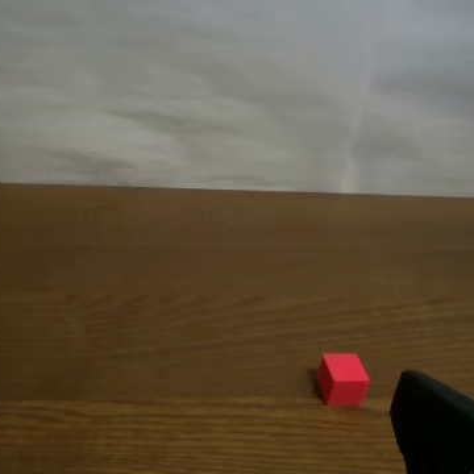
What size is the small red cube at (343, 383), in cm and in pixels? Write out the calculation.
True size ≈ 3.6 cm
Endpoints: (343, 353), (343, 404)
Apparent size = 404 - 353 = 51 px
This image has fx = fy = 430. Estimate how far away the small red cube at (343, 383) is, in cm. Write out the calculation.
Depth = focal length × true size / apparent size = 430 × 3.6 / 51 = 30.4 cm
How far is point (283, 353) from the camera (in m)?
0.354
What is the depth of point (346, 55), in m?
0.563
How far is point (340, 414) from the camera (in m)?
0.303
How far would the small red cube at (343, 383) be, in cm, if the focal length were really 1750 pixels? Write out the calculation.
Depth = focal length × true size / apparent size = 1750 × 3.6 / 51 = 123.5 cm
